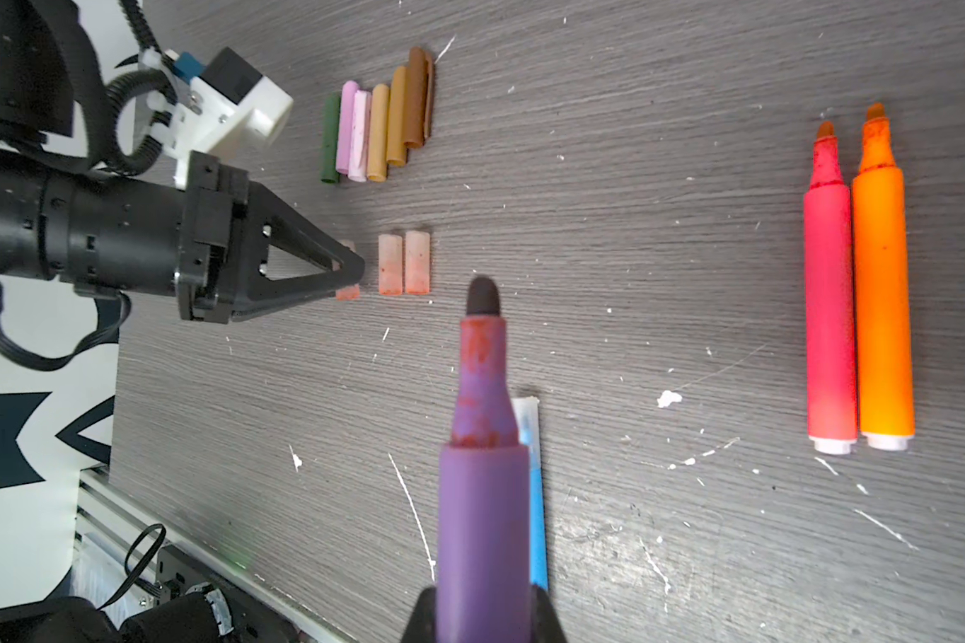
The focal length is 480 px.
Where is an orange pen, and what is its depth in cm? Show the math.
Location: (876, 191)
Edge pixels: (873, 105), (888, 449)
Size in the image = sqrt((888 - 873)^2 + (449 - 105)^2) = 344 px
Real size ≈ 12.2 cm
Depth = focal length * real size / size in the image = 480 * 12.2 / 344 = 17.0 cm
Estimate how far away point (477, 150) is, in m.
0.293
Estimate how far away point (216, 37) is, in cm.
46.1
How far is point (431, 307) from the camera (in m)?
0.310
